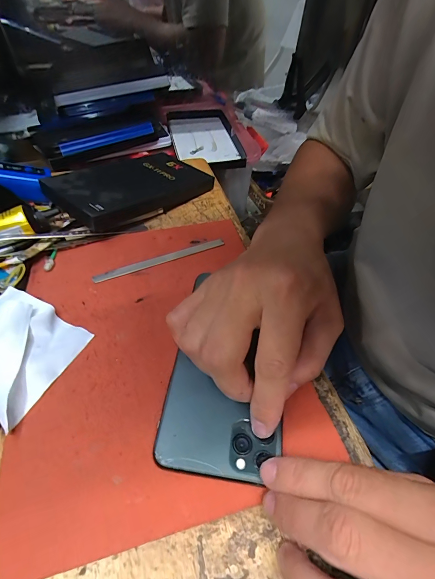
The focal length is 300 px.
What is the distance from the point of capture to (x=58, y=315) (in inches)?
9.56

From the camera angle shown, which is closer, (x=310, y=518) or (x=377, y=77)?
(x=310, y=518)

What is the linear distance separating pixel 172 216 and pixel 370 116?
21.4 cm

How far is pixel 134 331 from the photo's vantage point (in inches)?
9.41

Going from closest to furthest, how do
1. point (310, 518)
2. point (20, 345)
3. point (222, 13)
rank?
point (310, 518) → point (20, 345) → point (222, 13)

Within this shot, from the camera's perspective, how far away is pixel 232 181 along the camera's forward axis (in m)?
0.550

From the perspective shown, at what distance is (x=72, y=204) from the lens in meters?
0.283

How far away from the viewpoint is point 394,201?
26.6cm

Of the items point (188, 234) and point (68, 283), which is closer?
point (68, 283)

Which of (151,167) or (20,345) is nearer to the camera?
(20,345)

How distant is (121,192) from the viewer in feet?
1.009

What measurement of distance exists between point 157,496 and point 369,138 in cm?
34.2

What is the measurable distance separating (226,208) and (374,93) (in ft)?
0.568

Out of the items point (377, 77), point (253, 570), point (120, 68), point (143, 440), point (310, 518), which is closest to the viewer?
point (310, 518)

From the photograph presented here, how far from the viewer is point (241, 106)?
61.7 cm

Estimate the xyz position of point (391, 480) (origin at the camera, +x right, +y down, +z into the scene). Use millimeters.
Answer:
(76, 84, 133)

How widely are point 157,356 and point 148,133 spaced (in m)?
0.362

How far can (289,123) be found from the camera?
60.9 cm

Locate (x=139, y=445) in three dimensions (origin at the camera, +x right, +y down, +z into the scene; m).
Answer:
(-0.048, 0.096, 0.187)

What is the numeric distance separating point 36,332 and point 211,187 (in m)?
0.251

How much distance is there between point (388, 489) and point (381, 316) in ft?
0.717

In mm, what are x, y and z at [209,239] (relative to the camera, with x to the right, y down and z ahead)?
(-9, -51, 312)

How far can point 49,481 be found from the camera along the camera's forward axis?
0.171 meters
